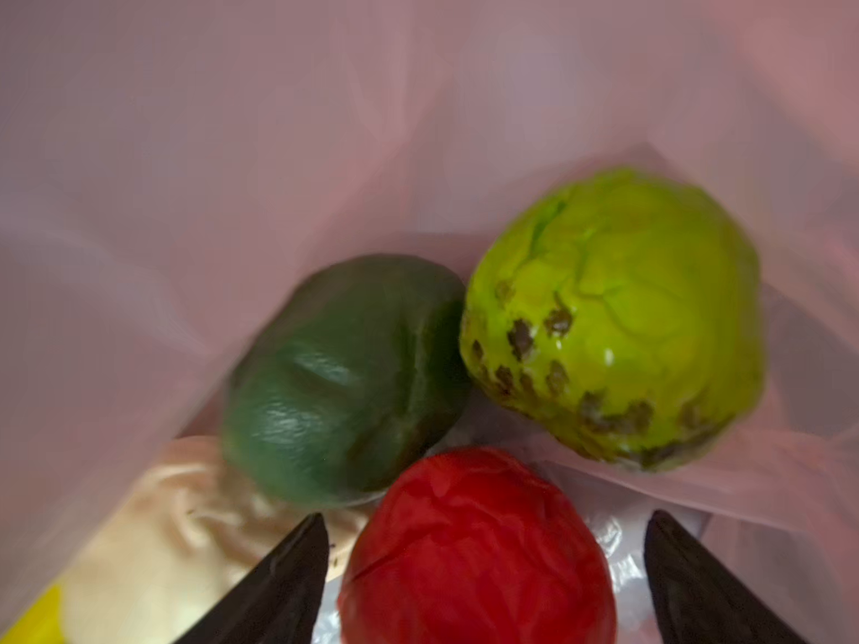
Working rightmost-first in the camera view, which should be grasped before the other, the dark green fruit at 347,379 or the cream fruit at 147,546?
the dark green fruit
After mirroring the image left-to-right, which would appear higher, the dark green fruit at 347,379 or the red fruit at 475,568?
the dark green fruit
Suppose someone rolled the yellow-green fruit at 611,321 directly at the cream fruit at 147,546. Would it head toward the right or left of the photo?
left
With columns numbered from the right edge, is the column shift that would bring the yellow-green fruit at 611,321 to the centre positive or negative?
positive
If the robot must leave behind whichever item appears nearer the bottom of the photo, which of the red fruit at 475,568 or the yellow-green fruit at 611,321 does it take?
the yellow-green fruit
